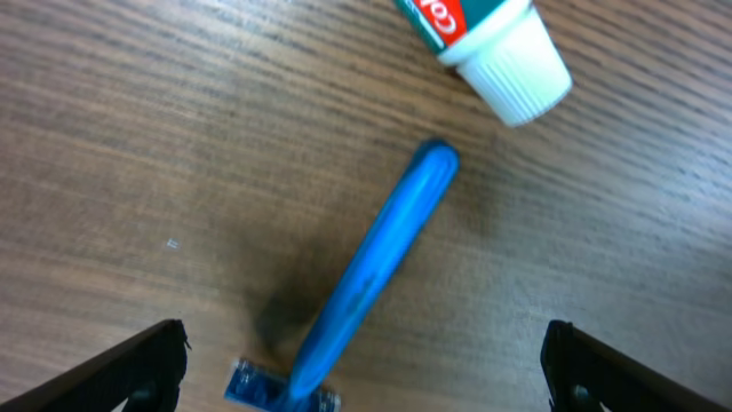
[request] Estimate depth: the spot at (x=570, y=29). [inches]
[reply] ~3.4 inches
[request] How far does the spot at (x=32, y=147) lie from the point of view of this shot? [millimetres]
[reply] ~102 millimetres
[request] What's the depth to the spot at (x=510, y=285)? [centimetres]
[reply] ~11.8 centimetres
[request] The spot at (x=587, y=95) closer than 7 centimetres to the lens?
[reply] no
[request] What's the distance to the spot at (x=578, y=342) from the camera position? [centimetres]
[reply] ~8.0 centimetres
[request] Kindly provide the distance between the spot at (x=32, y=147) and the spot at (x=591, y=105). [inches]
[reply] ~5.9 inches
